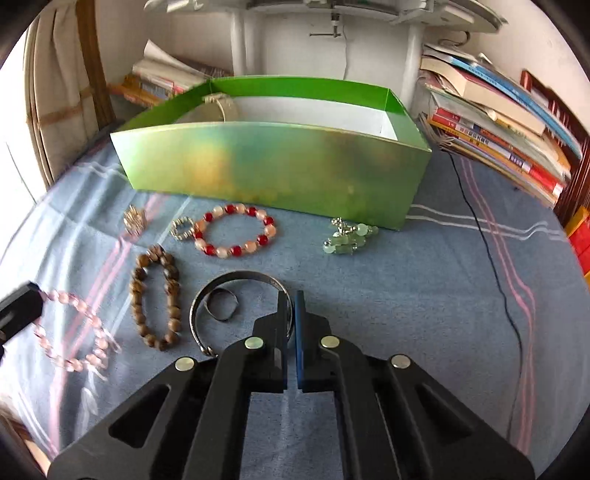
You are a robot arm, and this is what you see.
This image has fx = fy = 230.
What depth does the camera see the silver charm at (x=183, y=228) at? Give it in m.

0.172

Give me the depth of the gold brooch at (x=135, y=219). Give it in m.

0.169

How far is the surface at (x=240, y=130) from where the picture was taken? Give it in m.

0.134

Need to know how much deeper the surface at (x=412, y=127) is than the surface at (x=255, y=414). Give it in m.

0.058

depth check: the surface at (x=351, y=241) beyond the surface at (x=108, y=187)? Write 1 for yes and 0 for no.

0

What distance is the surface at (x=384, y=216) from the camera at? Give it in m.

0.161

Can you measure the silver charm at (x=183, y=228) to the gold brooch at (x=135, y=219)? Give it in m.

0.053

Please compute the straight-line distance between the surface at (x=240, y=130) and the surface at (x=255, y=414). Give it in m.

0.168

